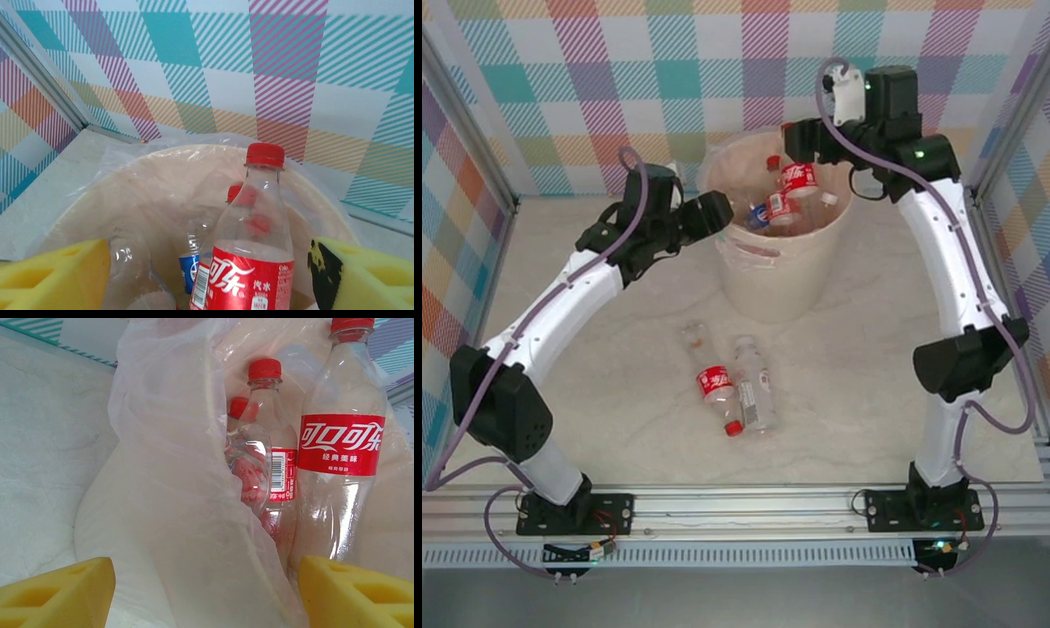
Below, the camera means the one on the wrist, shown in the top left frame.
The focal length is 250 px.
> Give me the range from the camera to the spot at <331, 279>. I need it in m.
0.077
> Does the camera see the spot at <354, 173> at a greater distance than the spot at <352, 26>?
Yep.
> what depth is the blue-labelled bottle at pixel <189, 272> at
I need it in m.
0.287
